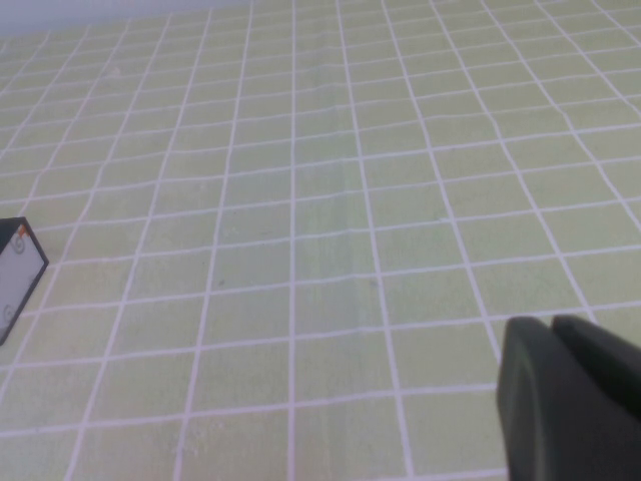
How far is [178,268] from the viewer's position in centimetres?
37.0

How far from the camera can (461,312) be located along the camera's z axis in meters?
0.317

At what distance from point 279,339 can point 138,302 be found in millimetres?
92

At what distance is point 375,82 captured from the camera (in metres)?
0.534

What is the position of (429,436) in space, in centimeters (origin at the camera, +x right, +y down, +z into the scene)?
(4.8, 7.9, 26.4)

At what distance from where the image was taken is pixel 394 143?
1.484ft

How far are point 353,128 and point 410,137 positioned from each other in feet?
0.157

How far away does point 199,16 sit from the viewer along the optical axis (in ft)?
2.417

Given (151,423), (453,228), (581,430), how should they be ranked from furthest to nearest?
1. (453,228)
2. (151,423)
3. (581,430)

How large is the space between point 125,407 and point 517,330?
0.235 meters

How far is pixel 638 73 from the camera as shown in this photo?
1.596 feet

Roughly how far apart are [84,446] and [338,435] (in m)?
0.118

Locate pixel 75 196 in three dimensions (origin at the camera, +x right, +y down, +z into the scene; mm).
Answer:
(-176, -41, 444)

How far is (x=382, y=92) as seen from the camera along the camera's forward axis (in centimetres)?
51.7

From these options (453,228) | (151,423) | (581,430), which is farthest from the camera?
(453,228)

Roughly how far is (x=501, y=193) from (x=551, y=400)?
327 millimetres

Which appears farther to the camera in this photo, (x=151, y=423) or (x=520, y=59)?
(x=520, y=59)

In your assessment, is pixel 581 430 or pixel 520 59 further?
pixel 520 59

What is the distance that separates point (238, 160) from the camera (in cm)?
46.0

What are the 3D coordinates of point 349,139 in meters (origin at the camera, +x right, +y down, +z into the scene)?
(0.023, -0.087, 0.464)

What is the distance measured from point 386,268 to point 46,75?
1.608ft

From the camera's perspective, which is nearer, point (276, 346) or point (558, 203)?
point (276, 346)

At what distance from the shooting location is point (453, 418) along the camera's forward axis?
26.9 centimetres
